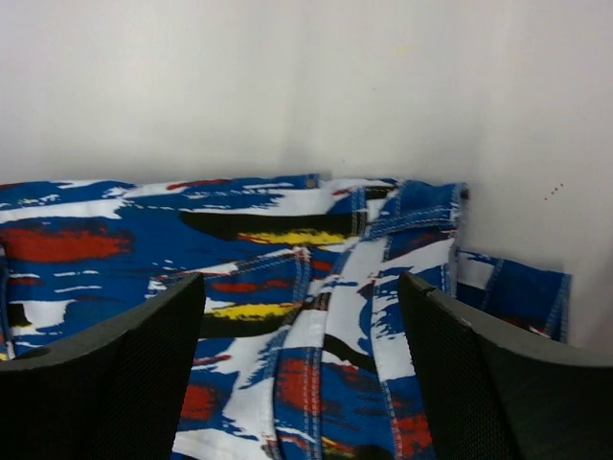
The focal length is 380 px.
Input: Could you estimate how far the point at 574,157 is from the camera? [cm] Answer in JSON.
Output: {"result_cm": 23.2}
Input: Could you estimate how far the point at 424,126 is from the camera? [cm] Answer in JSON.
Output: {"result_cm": 26.2}
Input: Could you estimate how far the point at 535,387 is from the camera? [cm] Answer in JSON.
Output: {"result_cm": 6.2}
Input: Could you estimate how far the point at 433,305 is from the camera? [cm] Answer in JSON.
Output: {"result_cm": 11.0}
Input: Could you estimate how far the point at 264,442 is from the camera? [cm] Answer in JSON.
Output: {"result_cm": 22.2}
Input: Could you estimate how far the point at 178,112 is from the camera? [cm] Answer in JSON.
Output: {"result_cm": 33.1}
